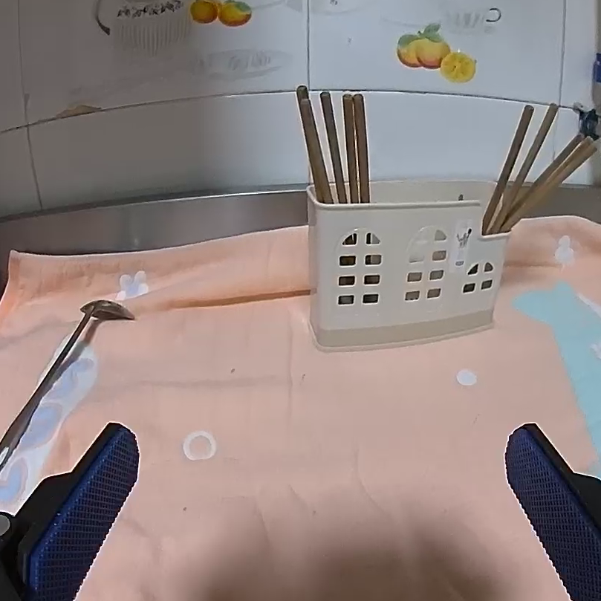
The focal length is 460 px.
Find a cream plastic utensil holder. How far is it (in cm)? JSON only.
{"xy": [401, 270], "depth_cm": 39.6}
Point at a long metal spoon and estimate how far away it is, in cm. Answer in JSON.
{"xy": [104, 310], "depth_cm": 43.2}
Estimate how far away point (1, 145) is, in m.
0.422
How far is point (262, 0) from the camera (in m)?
0.404
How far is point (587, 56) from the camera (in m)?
0.472
